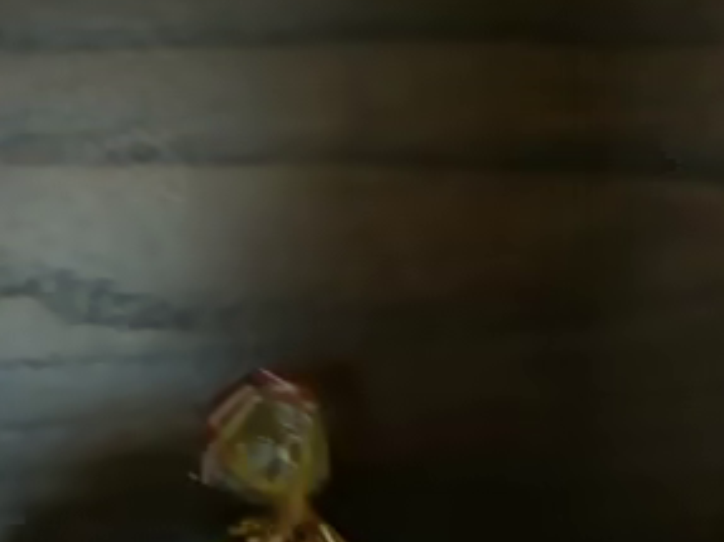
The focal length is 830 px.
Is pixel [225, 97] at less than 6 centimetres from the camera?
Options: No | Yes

No

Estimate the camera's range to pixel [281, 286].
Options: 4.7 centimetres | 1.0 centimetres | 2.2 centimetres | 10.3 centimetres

10.3 centimetres

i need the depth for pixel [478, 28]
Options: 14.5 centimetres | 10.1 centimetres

10.1 centimetres

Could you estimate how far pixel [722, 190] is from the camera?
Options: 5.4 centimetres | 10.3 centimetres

10.3 centimetres

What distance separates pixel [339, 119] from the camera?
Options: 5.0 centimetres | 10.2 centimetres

10.2 centimetres

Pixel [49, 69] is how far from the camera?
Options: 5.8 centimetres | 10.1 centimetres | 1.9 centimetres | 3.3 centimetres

10.1 centimetres

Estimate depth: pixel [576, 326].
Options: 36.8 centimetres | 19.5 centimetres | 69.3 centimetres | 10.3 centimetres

10.3 centimetres

